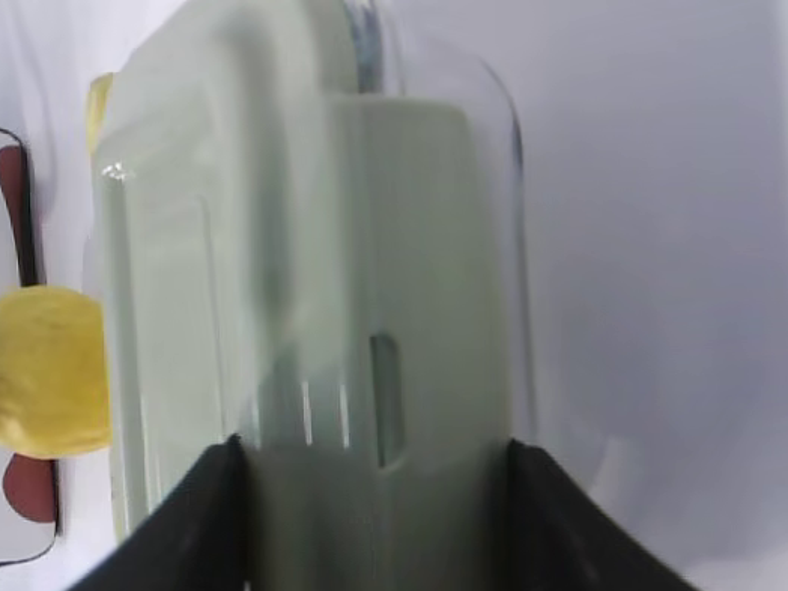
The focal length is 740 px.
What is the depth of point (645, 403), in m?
0.133
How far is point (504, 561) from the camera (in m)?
0.108
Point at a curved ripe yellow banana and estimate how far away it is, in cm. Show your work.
Pixel: (21, 379)
Opposite edges: (3, 298), (3, 442)
Size in the image = 442 − 298 = 144 px
Real size ≈ 5.7 cm
Depth = focal length × real size / size in the image = 740 × 5.7 / 144 = 29.3 cm
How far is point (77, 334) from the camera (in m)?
0.289
